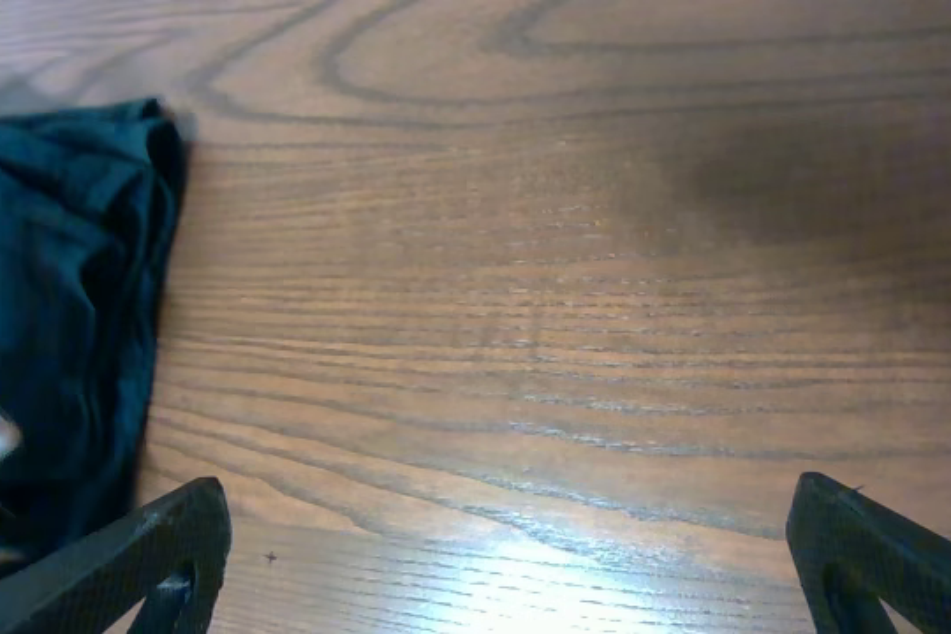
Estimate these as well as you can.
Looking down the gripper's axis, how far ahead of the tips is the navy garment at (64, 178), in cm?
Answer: 28.1 centimetres
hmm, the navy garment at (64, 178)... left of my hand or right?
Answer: left
